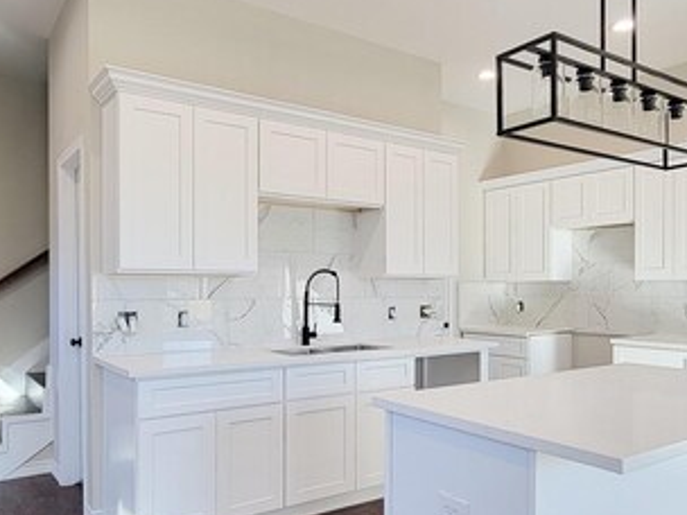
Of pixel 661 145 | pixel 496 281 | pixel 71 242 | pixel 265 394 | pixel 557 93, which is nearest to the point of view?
pixel 557 93

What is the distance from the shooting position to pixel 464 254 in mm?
6111

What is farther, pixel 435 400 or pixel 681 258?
pixel 681 258

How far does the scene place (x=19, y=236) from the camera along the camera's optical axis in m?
5.28

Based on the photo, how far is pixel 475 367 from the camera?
175 inches

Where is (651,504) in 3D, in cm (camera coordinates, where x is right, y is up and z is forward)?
(97, -78, 196)

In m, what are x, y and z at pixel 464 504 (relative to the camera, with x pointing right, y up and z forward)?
(0.35, -0.72, 1.82)

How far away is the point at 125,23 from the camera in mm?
3570

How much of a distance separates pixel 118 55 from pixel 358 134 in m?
1.44

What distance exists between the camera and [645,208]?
15.6 ft

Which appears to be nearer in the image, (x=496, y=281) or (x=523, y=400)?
(x=523, y=400)

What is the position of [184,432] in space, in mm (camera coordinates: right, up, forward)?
(-753, -843, 3048)

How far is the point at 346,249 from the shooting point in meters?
4.42

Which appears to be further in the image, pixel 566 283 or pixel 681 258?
pixel 566 283

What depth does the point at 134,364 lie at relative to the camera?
3120 millimetres

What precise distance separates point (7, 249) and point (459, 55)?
385cm

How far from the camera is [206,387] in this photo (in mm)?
3117

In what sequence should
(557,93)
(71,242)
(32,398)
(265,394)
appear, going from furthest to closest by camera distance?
(32,398), (71,242), (265,394), (557,93)

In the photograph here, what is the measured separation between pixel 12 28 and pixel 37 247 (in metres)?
1.74

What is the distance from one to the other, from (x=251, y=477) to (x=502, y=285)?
384 centimetres

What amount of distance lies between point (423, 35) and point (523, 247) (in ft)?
7.06

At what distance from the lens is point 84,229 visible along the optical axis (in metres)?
3.55

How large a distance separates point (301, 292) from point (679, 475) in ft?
8.48
